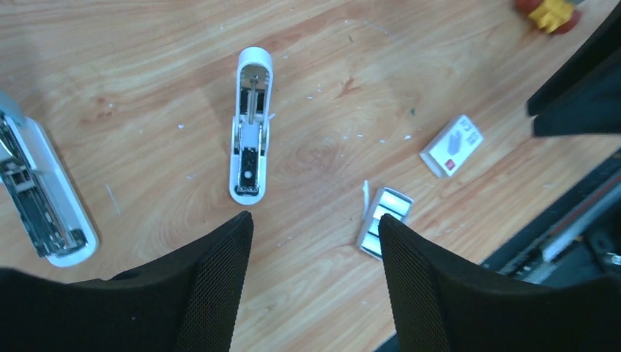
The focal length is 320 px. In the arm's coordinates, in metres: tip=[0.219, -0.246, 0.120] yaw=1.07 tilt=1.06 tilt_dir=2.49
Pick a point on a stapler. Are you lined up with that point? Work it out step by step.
Stapler: pixel (33, 176)
Spot straight below the gripper: (280, 223)
Offset right in the picture ≈ -0.157 m
Offset up in the picture ≈ 0.023 m
Picture right, in the arm's axes = (cos(yaw), sin(yaw)) = (cos(1.07), sin(1.07)) = (0.480, 0.877)
Picture up, in the arm's axes = (-sin(yaw), cos(yaw)) = (-0.877, 0.480)
Move = offset right × picture right + offset up × picture up = -0.157 × (0.480, 0.877) + 0.023 × (-0.877, 0.480) = (-0.096, -0.127) m
Target = tip + move = (0.219, -0.246) + (-0.096, -0.127) = (0.123, -0.373) m
Length of the move = √((-0.096)² + (-0.127)²) = 0.159 m
Lined up (within 0.02 m)? 0.159 ≥ 0.02, so no
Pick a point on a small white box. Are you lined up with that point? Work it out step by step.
Small white box: pixel (453, 144)
Spot straight below the gripper: (280, 223)
Offset right in the picture ≈ 0.150 m
Offset up in the picture ≈ 0.073 m
Picture right, in the arm's axes = (cos(yaw), sin(yaw)) = (cos(1.07), sin(1.07)) = (0.480, 0.877)
Picture up, in the arm's axes = (-sin(yaw), cos(yaw)) = (-0.877, 0.480)
Move = offset right × picture right + offset up × picture up = 0.150 × (0.480, 0.877) + 0.073 × (-0.877, 0.480) = (0.008, 0.167) m
Target = tip + move = (0.219, -0.246) + (0.008, 0.167) = (0.227, -0.079) m
Length of the move = √(0.008² + 0.167²) = 0.167 m
Lined up (within 0.02 m)? 0.167 ≥ 0.02, so no
